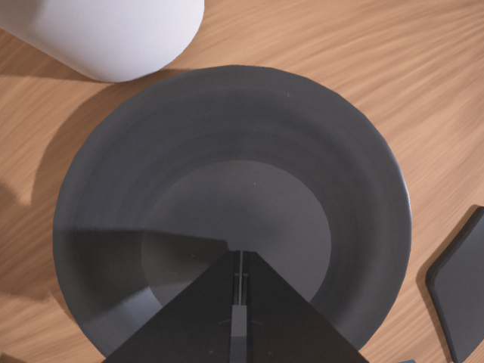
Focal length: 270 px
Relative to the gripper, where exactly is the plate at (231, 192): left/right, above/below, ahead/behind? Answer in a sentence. The TCP reaches the plate at (231, 192) after a tool-frame translation of 0.4cm left, 2.7cm up and 1.1cm forward.
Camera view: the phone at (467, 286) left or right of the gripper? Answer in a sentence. Measured against the claw, the phone at (467, 286) lies right.
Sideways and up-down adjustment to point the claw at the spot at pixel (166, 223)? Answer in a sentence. Pointing the fingers straight at the spot at pixel (166, 223) calls for a shift of 3.0cm left and 1.5cm up.
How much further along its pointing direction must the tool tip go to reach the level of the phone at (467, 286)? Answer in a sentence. The forward offset of the phone at (467, 286) from the gripper's fingertips along the gripper's axis is 1.3cm.
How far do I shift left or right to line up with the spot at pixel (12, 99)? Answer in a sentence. To line the gripper up with the spot at pixel (12, 99), it needs to move 11.0cm left.
